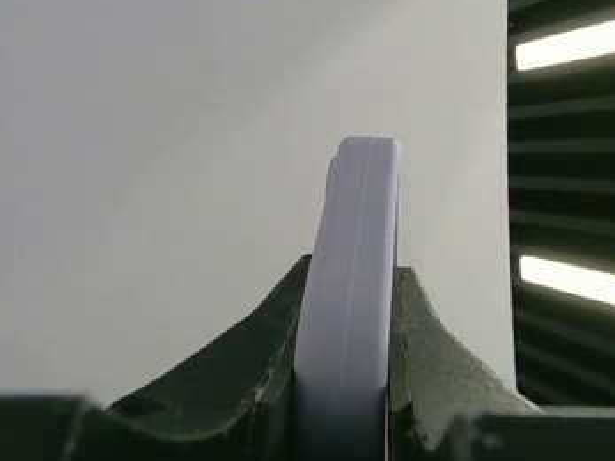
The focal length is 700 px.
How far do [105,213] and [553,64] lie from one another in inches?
88.14

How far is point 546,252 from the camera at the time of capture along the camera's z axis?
2.879 meters

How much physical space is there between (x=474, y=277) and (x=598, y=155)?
1.702 meters

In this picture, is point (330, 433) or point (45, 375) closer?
point (330, 433)

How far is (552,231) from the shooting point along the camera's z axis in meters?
2.818

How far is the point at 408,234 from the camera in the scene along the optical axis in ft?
3.180

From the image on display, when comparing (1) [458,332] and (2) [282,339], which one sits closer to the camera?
(2) [282,339]

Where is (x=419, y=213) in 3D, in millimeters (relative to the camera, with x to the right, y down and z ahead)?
(158, -24, 972)

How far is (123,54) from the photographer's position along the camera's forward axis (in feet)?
2.666

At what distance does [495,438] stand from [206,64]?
852 mm

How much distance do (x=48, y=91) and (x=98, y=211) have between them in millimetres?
144

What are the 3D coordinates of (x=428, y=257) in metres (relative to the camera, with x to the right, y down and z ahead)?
(0.172, 0.039, 0.983)

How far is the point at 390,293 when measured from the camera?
0.110 metres

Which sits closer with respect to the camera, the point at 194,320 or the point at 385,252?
the point at 385,252

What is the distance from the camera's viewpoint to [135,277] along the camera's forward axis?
2.781 feet

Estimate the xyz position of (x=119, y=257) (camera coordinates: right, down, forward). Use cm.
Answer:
(-21.6, 3.1, 83.8)

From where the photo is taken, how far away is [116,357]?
851 mm

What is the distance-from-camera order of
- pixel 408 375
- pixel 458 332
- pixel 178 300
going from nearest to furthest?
pixel 408 375, pixel 178 300, pixel 458 332

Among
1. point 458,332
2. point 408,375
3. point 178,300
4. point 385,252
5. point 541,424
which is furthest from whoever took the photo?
point 458,332

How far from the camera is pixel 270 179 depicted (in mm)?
892

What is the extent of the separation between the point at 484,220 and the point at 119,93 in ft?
1.754

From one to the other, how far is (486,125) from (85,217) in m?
0.559

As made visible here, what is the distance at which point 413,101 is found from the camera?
950 mm
